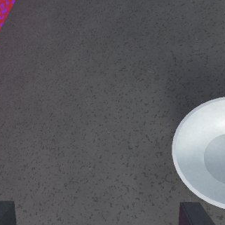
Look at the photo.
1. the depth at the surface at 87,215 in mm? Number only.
227
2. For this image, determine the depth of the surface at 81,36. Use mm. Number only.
389
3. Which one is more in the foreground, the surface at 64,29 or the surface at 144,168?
surface at 144,168
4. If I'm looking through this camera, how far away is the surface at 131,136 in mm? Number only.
248
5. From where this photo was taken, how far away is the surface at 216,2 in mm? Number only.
283
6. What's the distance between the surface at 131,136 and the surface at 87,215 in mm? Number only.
94
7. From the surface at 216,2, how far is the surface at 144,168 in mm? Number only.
228
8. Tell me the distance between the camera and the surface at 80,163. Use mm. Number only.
262
